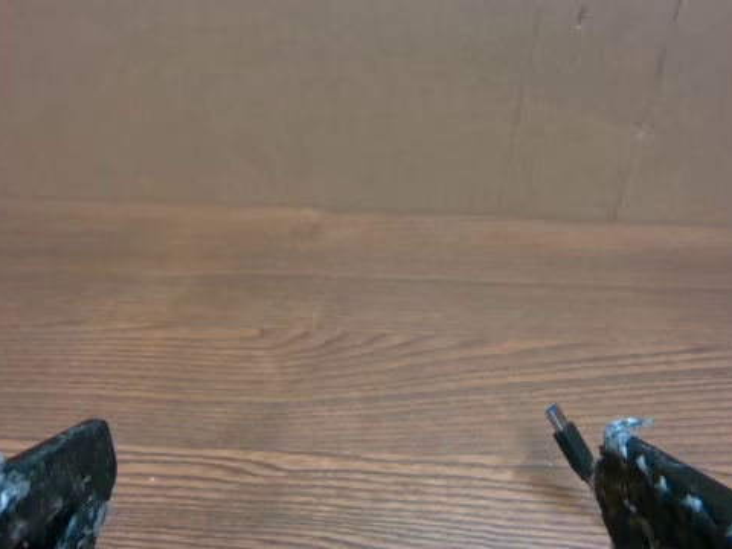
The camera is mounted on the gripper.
Measured from the camera, the point at x=526, y=385 is 35.2 centimetres away.
In this image, the depth of the point at x=61, y=368 is roughly 35.1 centimetres.
The point at x=430, y=263 appears at a camera distance of 50.1 centimetres.
In this photo, of the point at x=673, y=438 and the point at x=464, y=275, the one closer to the camera is the point at x=673, y=438.
Looking through the camera, the point at x=40, y=369 is about 34.9 centimetres away.
From the viewpoint of this photo, the point at x=638, y=237 is 56.7 centimetres away.
Measured point to point, the point at x=40, y=369 and the point at x=61, y=368 are 1.4 centimetres apart.
